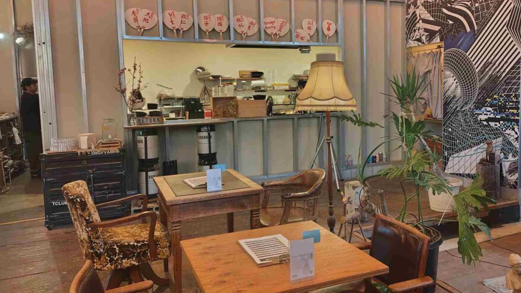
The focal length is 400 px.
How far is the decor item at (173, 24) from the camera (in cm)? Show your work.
Edge pixels: (174, 10), (174, 35)
Physical span ~ 32.3 cm
Span in the image = 35 - 10 = 25 px
Depth = focal length * physical span / span in the image = 400 * 32.3 / 25 = 516.8 cm
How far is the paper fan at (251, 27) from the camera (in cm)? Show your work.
Edge pixels: (251, 17), (249, 36)
Physical span ~ 26.3 cm
Span in the image = sqrt((251 - 249)**2 + (36 - 17)**2) = 19 px
Depth = focal length * physical span / span in the image = 400 * 26.3 / 19 = 553.7 cm
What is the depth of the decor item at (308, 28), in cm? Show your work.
Edge pixels: (310, 18), (310, 36)
Physical span ~ 26.9 cm
Span in the image = 36 - 18 = 18 px
Depth = focal length * physical span / span in the image = 400 * 26.9 / 18 = 597.8 cm
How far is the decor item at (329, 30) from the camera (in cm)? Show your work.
Edge pixels: (328, 19), (328, 38)
Physical span ~ 29.6 cm
Span in the image = 38 - 19 = 19 px
Depth = focal length * physical span / span in the image = 400 * 29.6 / 19 = 623.2 cm
